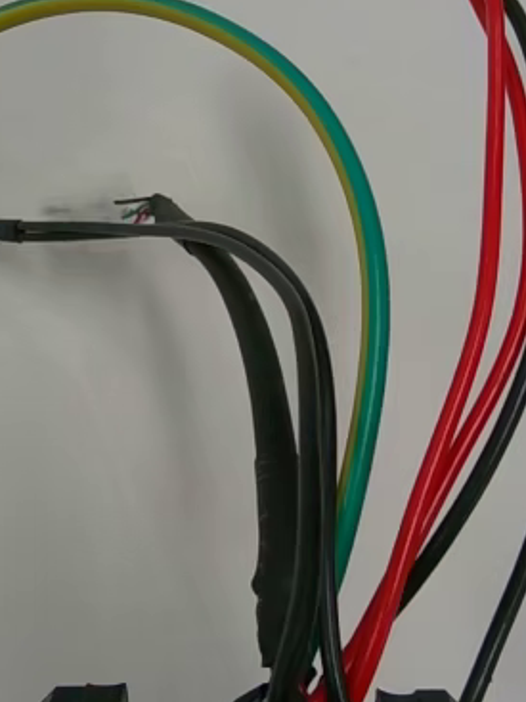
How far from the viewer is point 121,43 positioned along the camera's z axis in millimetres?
183

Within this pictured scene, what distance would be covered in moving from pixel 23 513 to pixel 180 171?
0.09 metres

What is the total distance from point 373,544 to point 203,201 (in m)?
0.10

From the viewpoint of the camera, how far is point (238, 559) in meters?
0.19

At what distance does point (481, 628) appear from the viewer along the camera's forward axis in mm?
196

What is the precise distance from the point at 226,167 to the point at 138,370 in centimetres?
5.5

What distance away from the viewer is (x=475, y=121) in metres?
0.19

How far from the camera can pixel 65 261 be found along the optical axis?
0.605ft

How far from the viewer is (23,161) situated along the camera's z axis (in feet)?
0.60

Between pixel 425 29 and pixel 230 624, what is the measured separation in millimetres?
159

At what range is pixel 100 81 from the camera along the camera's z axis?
18.3 centimetres

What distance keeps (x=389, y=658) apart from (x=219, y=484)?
65 millimetres

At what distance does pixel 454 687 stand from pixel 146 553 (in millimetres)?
90

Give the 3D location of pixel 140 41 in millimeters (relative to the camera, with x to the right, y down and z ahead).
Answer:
(-30, -75, 184)

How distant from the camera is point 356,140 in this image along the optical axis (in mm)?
189

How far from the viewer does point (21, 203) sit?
0.18 metres

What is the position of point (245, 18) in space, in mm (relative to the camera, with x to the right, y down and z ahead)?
(-4, -82, 186)

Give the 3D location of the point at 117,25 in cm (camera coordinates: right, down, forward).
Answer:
(-3.5, -7.8, 18.3)
